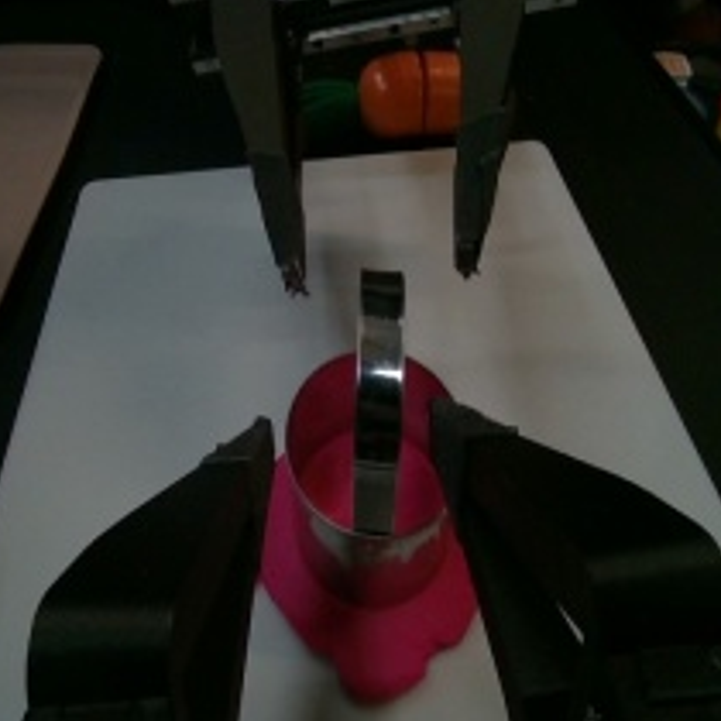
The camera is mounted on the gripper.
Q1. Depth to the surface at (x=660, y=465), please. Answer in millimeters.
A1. 204 millimeters.

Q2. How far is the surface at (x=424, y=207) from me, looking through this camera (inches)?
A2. The camera is 10.9 inches from the surface at (x=424, y=207).

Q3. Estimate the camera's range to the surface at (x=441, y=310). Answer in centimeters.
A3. About 24.2 centimeters.

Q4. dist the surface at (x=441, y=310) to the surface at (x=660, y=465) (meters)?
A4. Approximately 0.097 meters.

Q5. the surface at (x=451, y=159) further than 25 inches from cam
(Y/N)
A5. N.

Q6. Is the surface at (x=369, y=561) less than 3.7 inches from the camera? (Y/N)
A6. N.

